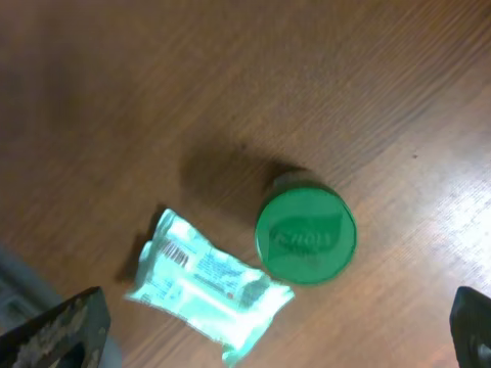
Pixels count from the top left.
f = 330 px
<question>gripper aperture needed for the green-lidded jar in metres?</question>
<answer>0.064 meters</answer>
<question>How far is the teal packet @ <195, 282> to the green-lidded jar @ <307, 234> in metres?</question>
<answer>0.118 meters</answer>
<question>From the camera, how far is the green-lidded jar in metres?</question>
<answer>0.208 meters</answer>
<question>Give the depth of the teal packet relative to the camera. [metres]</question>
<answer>0.271 meters</answer>
